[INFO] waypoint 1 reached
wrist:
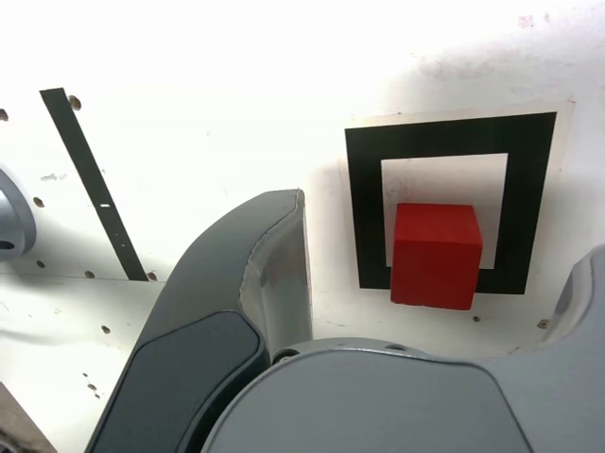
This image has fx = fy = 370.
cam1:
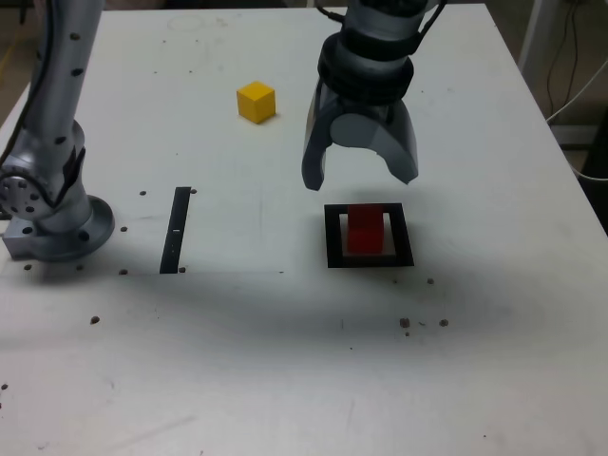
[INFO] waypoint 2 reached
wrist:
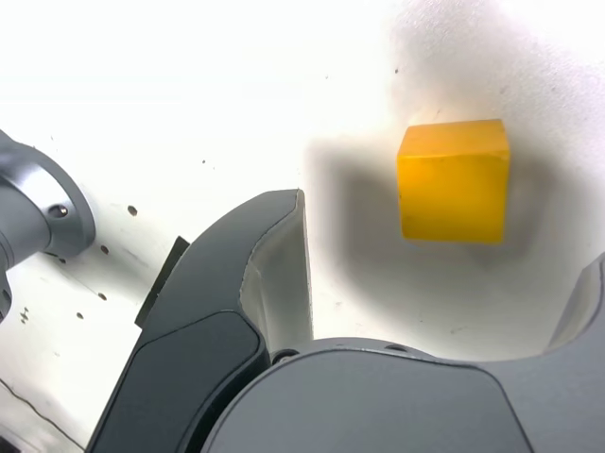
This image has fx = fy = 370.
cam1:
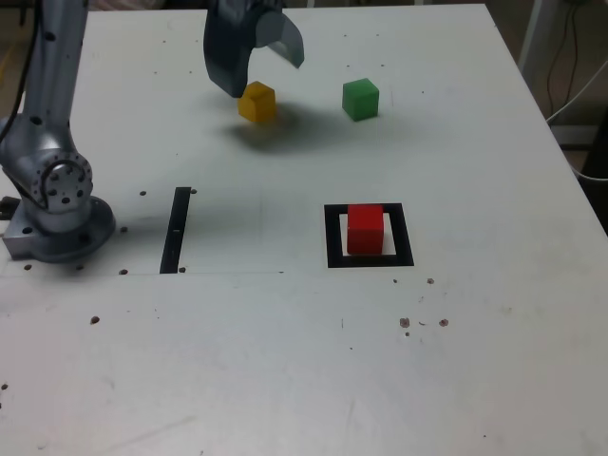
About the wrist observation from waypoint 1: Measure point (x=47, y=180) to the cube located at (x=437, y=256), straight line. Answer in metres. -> 0.273 metres.
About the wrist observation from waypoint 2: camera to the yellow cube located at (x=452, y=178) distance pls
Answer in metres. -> 0.143 metres.
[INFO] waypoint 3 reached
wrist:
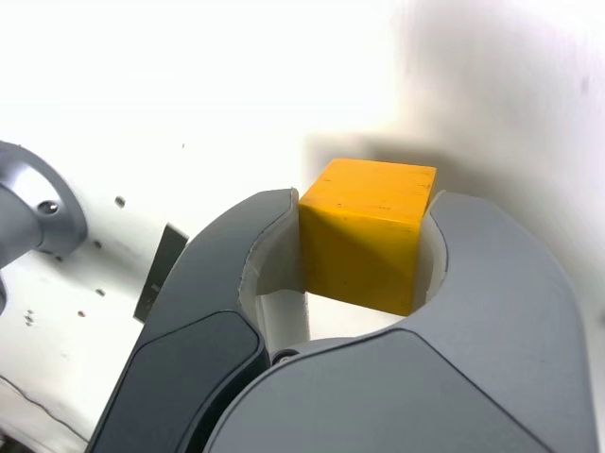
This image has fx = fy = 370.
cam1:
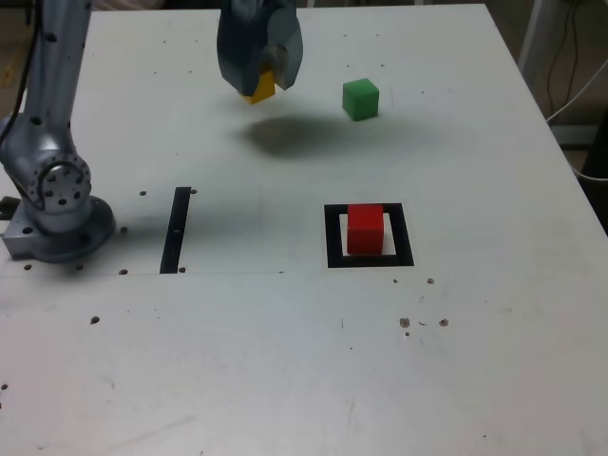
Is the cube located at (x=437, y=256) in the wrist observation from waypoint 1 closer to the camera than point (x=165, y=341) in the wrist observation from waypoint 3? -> No.
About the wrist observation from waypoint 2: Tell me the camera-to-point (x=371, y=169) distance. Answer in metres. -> 0.195 metres.
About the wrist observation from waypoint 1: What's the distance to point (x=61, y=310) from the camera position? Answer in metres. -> 0.351 metres.
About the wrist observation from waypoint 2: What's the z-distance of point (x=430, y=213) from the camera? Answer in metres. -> 0.153 metres.
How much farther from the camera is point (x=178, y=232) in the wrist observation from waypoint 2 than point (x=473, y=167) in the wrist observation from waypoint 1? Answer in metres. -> 0.088 metres.
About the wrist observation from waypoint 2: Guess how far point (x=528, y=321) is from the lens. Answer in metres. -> 0.208 metres.
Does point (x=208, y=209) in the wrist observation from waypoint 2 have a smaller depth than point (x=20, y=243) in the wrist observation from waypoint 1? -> Yes.
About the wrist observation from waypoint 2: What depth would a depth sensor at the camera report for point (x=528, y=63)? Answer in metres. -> 0.148 metres.
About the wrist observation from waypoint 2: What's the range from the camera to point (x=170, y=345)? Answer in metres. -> 0.071 metres.
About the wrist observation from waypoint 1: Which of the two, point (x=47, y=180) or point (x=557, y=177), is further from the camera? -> Point (x=47, y=180).
